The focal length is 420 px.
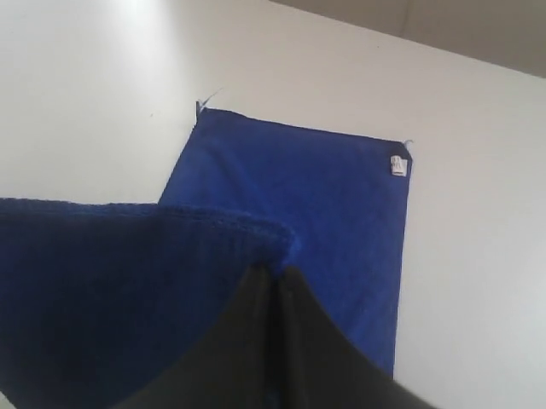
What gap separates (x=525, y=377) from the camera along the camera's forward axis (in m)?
0.383

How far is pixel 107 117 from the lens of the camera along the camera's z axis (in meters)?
0.590

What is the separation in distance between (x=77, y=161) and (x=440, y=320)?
46.5cm

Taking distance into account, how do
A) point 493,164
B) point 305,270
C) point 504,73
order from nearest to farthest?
point 305,270
point 493,164
point 504,73

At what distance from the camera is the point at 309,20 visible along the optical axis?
73.1cm

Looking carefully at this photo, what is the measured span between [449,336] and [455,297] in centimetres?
4.1

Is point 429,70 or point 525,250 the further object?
point 429,70

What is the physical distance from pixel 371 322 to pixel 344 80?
14.51 inches

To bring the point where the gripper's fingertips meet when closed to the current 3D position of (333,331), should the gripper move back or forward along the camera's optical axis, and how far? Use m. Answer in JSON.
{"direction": "back", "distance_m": 0.036}

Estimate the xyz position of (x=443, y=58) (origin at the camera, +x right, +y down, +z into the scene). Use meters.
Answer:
(0.266, -0.202, 0.661)

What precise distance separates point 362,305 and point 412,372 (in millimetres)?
72

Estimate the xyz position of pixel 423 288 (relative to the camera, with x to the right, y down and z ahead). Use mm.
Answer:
(155, 104, 434)

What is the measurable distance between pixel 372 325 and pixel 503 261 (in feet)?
0.539

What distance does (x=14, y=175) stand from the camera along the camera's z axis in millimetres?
534

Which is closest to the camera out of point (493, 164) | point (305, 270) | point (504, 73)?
point (305, 270)

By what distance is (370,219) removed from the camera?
47.7cm

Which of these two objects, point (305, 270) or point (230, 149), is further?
point (230, 149)

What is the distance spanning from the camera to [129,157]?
0.547 metres

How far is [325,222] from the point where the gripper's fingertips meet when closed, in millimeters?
358

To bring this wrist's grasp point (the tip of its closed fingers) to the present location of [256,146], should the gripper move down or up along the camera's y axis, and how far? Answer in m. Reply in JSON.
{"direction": "up", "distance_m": 0.086}

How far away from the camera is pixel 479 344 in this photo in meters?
0.401

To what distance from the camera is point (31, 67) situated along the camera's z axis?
0.658m

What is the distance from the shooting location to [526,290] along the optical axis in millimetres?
432

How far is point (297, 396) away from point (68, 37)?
2.544ft

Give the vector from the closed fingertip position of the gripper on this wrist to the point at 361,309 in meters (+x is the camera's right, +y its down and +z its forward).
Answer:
(0.089, 0.089, 0.298)

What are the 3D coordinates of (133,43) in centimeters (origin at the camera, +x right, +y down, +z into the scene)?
(-22.5, -23.4, 68.8)
